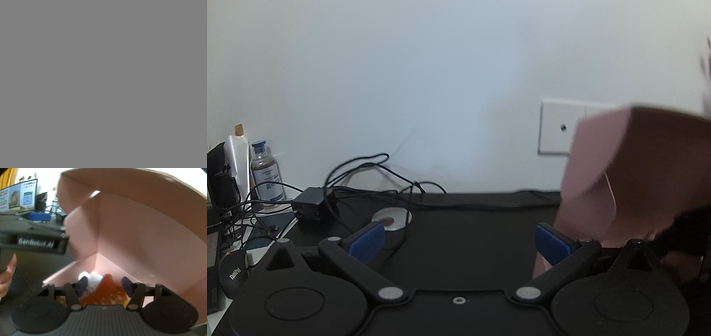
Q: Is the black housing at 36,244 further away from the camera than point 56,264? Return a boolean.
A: false
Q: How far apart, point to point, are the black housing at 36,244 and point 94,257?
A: 12.3 cm
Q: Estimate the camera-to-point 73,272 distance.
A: 16.3 cm
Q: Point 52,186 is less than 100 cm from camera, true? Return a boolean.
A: true
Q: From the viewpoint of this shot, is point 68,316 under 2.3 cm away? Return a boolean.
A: false
